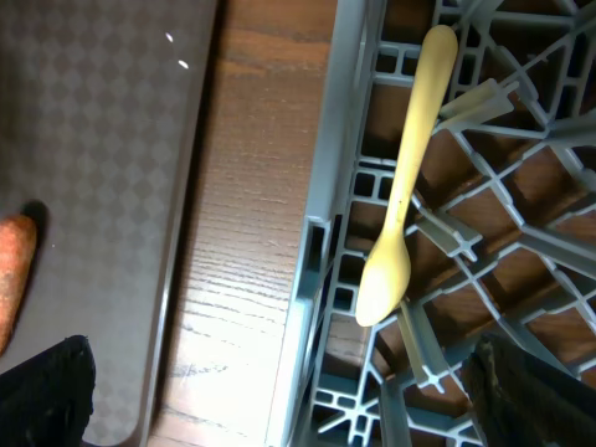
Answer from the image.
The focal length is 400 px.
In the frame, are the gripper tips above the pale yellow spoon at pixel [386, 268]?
No.
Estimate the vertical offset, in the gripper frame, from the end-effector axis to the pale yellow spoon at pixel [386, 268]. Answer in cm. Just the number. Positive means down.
3.8
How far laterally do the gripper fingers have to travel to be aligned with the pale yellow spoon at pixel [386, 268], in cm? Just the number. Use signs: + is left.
-5.8
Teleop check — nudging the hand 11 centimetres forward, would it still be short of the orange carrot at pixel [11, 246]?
Yes.
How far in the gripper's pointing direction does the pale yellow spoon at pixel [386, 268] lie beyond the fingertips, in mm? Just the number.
109
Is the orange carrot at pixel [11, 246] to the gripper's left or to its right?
left
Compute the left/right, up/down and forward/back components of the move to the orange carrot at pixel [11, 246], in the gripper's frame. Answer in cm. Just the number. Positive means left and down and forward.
[17.3, 5.3, 15.9]
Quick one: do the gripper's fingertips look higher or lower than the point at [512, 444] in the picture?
Higher.
